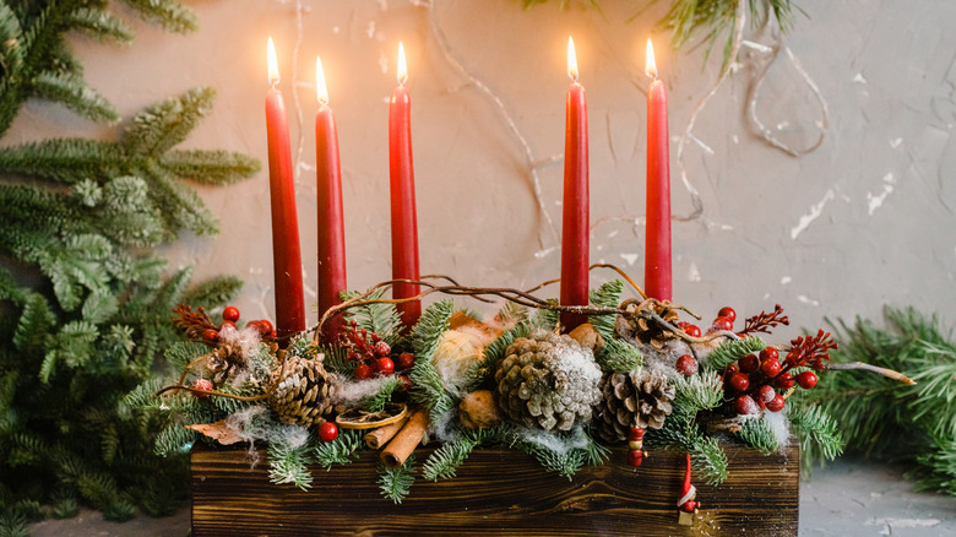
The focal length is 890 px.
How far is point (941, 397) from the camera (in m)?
0.881
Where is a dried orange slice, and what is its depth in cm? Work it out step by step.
Location: (371, 417)
Endpoints: (336, 422), (407, 411)
Size in pixels = √((407 - 336)² + (422 - 411)²) = 72 px
Actual size ≈ 5.2 cm
Depth = focal length × actual size / size in pixels = 890 × 5.2 / 72 = 64.3 cm
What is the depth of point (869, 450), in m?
0.957
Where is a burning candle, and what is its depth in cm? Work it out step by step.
Location: (283, 210)
Endpoints: (271, 38), (291, 332)
Size in pixels = √((291 - 271)² + (332 - 38)²) = 295 px
Actual size ≈ 23.0 cm
Depth = focal length × actual size / size in pixels = 890 × 23.0 / 295 = 69.4 cm
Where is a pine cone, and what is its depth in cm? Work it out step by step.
Location: (547, 381)
Endpoints: (495, 375), (597, 389)
Size in pixels = √((597 - 495)² + (389 - 375)²) = 103 px
Actual size ≈ 7.1 cm
Depth = focal length × actual size / size in pixels = 890 × 7.1 / 103 = 61.3 cm
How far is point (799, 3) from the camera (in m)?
0.941
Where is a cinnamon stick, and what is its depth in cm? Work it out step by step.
Location: (406, 439)
Endpoints: (387, 466), (427, 410)
Size in pixels = √((427 - 387)² + (466 - 410)²) = 69 px
Actual size ≈ 4.8 cm
Depth = focal length × actual size / size in pixels = 890 × 4.8 / 69 = 61.9 cm
